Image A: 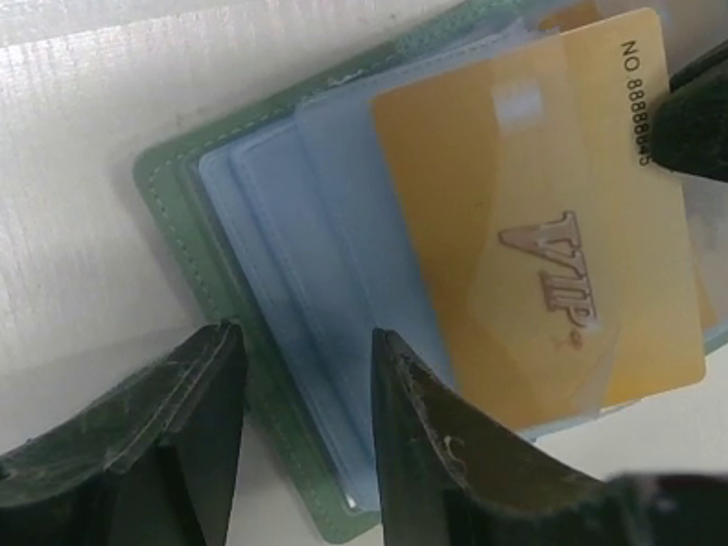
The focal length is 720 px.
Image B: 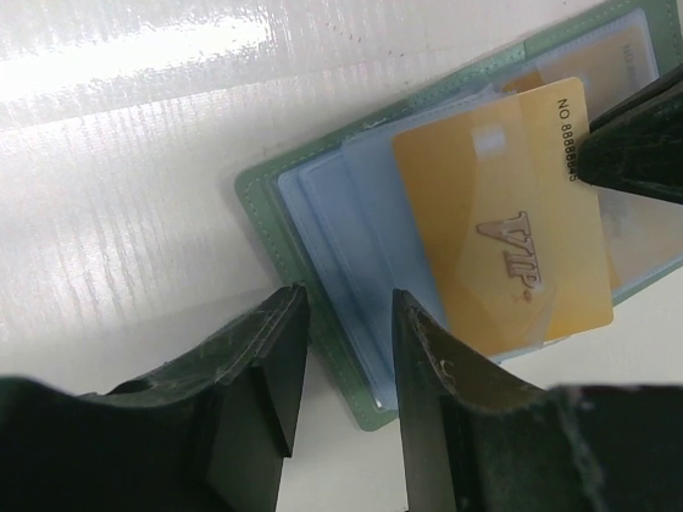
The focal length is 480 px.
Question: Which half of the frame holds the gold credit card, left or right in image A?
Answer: right

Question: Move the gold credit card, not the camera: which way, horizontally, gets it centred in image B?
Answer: left

